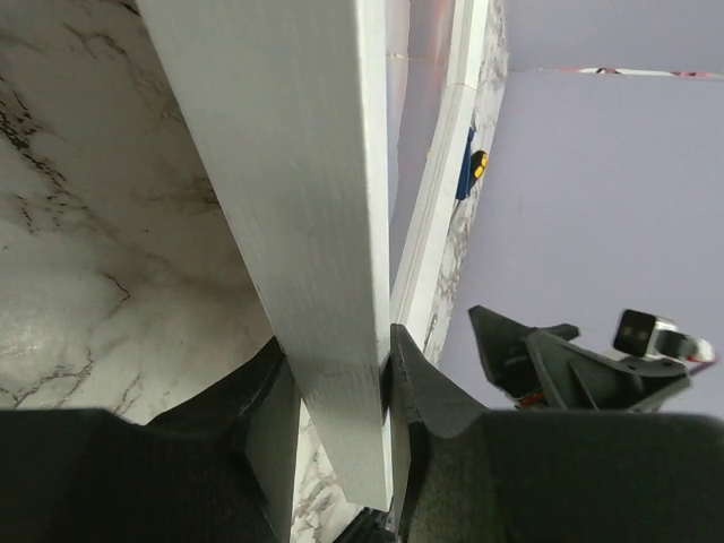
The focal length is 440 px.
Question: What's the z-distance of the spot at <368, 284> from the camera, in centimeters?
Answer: 9.0

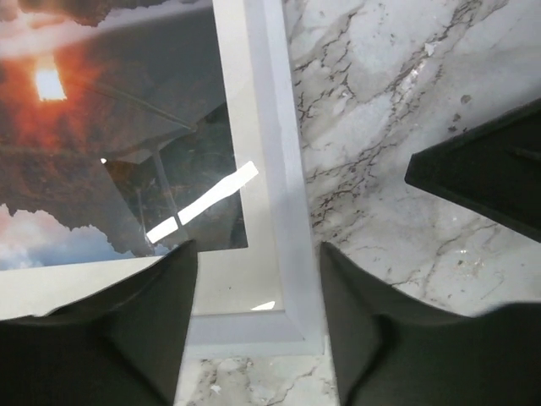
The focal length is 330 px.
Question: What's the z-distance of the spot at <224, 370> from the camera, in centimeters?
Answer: 25.0

